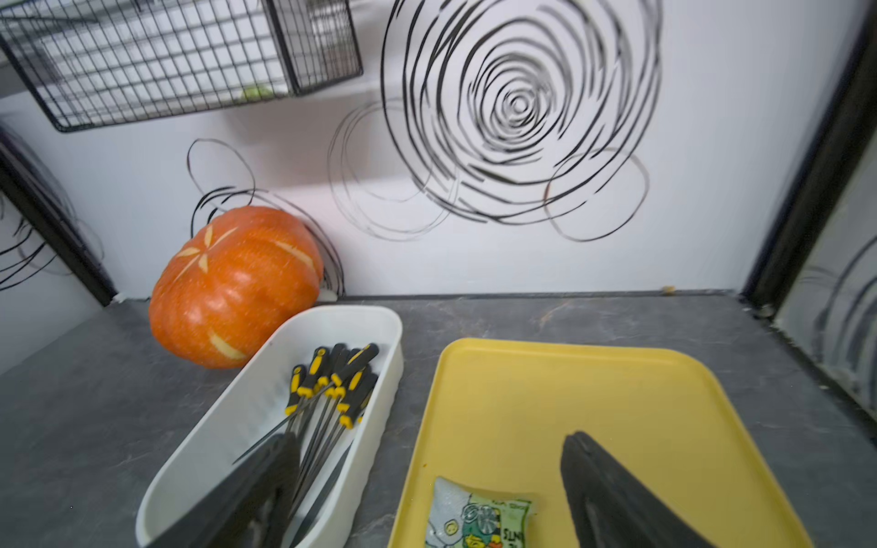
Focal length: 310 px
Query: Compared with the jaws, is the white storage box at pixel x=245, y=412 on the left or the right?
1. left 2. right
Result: 1. left
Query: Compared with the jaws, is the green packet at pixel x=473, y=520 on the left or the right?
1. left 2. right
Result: 2. right
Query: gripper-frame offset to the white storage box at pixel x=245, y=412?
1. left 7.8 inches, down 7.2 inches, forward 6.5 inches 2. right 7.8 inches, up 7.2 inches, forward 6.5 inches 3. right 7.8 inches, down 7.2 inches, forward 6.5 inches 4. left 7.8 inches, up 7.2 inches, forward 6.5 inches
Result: 1. left 7.8 inches, down 7.2 inches, forward 6.5 inches
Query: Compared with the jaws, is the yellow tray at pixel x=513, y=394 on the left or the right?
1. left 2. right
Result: 2. right
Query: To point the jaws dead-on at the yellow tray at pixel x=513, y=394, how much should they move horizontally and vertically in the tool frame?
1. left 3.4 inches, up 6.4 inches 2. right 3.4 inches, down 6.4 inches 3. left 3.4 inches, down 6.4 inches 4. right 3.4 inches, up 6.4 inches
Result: 2. right 3.4 inches, down 6.4 inches
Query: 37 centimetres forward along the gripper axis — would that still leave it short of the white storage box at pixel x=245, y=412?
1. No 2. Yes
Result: 1. No
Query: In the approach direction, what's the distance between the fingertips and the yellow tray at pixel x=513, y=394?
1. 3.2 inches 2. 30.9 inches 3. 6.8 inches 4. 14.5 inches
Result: 3. 6.8 inches
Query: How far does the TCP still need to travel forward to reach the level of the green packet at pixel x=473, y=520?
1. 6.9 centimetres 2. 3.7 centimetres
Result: 1. 6.9 centimetres
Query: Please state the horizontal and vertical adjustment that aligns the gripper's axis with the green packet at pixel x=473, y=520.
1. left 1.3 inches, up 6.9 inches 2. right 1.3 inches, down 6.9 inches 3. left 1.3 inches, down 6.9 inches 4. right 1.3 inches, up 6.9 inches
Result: 2. right 1.3 inches, down 6.9 inches
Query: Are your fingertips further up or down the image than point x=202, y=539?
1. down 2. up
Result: 2. up
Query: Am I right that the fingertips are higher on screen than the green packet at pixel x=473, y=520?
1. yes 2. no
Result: 1. yes
